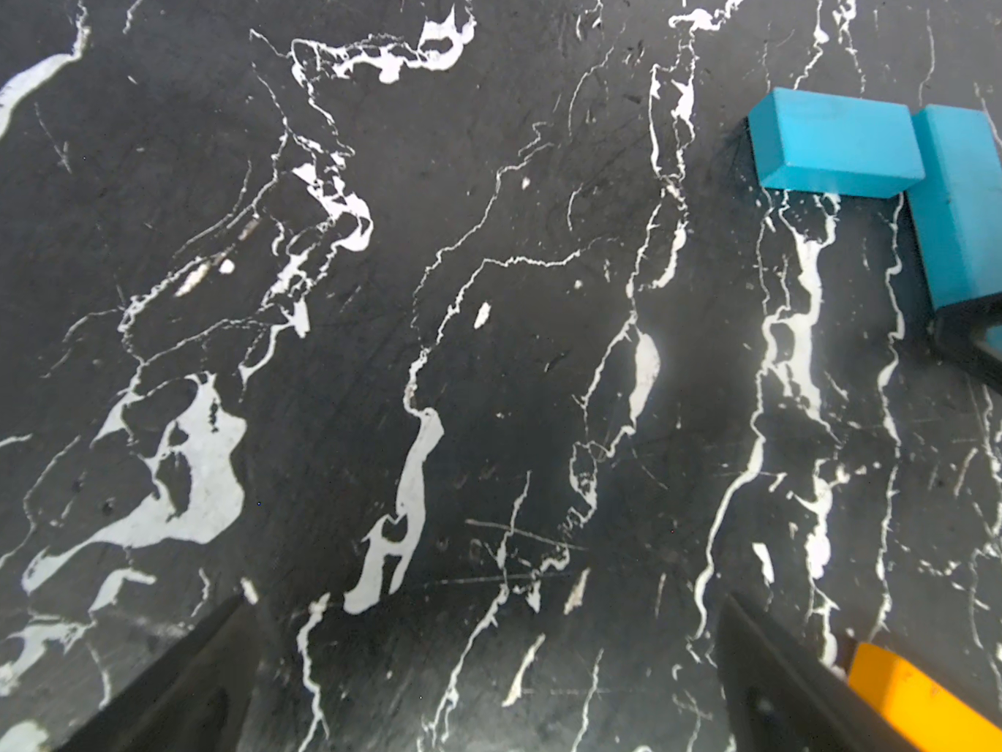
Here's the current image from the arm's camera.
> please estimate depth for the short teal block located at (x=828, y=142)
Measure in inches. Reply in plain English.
By my estimate, the short teal block located at (x=828, y=142) is 6.9 inches from the camera.
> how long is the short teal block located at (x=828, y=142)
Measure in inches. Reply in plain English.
In the real world, the longest dimension of the short teal block located at (x=828, y=142) is about 2.5 inches.
